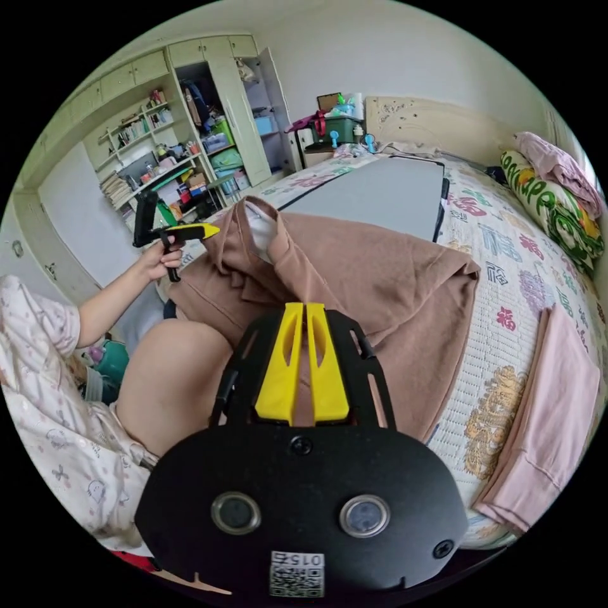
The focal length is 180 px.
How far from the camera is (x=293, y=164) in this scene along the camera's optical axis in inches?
128.59

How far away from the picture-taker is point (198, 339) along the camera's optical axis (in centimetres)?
31.9

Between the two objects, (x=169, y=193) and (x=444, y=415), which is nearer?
(x=444, y=415)

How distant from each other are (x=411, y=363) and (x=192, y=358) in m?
0.423

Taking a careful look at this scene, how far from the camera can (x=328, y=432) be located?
0.160ft

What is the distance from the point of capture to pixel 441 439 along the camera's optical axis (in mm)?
227

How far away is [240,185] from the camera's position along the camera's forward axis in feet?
11.214

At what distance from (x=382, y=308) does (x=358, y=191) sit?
2.593 feet

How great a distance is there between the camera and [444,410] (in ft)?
0.844

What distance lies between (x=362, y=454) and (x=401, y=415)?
29.6cm

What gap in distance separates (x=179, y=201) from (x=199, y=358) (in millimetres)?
4391

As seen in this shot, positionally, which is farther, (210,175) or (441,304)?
(210,175)

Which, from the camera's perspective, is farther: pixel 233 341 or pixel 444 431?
pixel 233 341

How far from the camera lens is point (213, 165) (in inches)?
108.24

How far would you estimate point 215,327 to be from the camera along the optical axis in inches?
18.39

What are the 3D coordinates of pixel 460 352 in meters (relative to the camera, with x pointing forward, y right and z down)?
(0.289, 0.332, 0.089)

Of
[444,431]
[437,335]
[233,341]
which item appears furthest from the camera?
[233,341]

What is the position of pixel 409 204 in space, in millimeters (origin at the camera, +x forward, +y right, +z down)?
(657, 481, -490)

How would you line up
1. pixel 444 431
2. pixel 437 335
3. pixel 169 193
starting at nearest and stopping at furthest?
pixel 444 431 < pixel 437 335 < pixel 169 193

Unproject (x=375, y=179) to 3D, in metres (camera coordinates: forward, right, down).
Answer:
(0.940, 0.461, -0.862)

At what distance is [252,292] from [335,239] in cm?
31.0

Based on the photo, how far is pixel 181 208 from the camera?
300.8 cm

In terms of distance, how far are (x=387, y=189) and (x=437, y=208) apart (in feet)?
1.051
